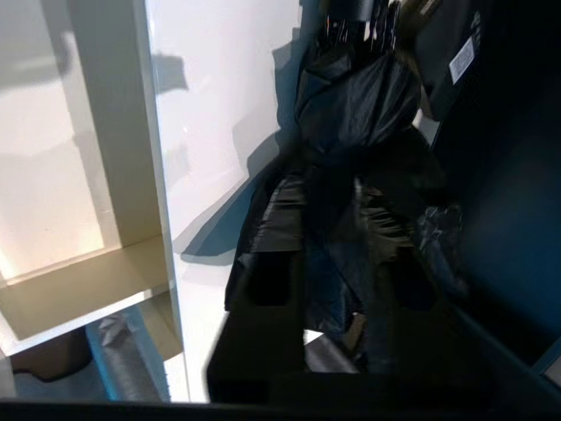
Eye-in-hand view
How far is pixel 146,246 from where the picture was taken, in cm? around 40 cm
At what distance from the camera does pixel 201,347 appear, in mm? around 350 mm
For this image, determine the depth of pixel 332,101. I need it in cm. around 21 cm
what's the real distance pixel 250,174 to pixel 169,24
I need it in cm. around 11 cm
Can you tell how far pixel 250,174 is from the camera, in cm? around 27 cm
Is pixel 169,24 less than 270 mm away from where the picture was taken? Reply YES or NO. YES
